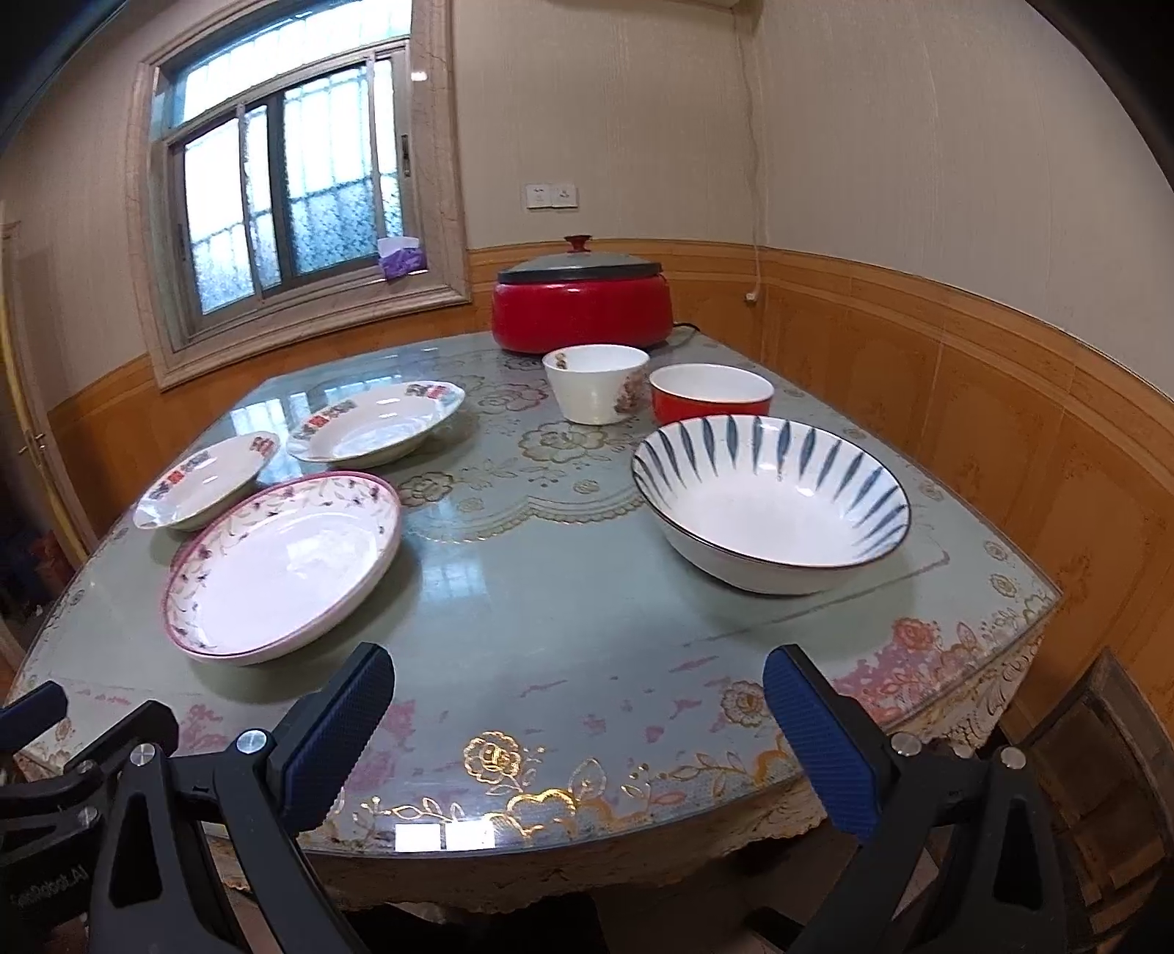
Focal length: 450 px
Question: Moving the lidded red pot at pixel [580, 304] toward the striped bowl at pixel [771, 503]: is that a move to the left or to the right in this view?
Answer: right

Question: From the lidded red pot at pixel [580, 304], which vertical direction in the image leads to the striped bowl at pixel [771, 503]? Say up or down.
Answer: down

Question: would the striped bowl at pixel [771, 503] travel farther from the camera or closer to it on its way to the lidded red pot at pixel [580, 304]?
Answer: farther

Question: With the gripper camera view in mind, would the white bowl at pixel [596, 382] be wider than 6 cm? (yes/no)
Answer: yes

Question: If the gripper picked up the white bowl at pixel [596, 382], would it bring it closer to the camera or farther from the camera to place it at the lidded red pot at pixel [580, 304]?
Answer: farther

